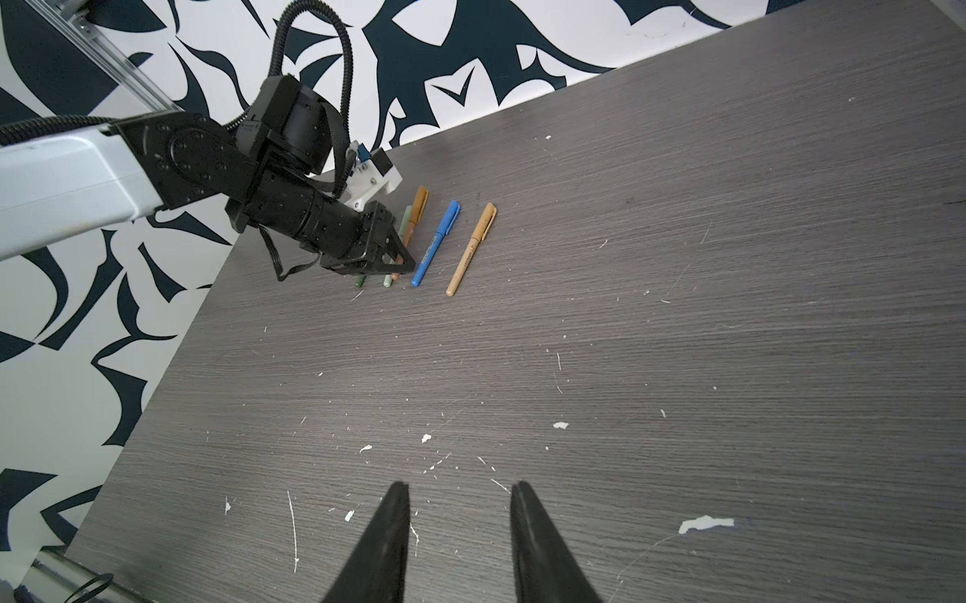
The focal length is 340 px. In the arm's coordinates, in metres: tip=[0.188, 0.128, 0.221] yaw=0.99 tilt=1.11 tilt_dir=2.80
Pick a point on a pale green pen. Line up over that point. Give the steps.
Pale green pen: at (387, 283)
Going straight down, the gripper lands at: (584, 526)
Error right in the image ≈ -0.214 m
Error up in the image ≈ 0.283 m
Image right, in the arm's axes = (cos(yaw), sin(yaw)) = (cos(0.99), sin(0.99)) = (0.549, 0.836)
Image up, in the arm's axes = (-sin(yaw), cos(yaw)) = (-0.836, 0.549)
Move = error right * image right + error up * image up = -0.214 * (0.549, 0.836) + 0.283 * (-0.836, 0.549) = (-0.354, -0.024) m
Goal = tip + move = (0.188, 0.128) + (-0.354, -0.024) = (-0.166, 0.104) m
Distance to move = sqrt((-0.354)^2 + (-0.024)^2) = 0.355 m
Lined up to begin with (within 0.02 m)? 0.355 >= 0.02, so no
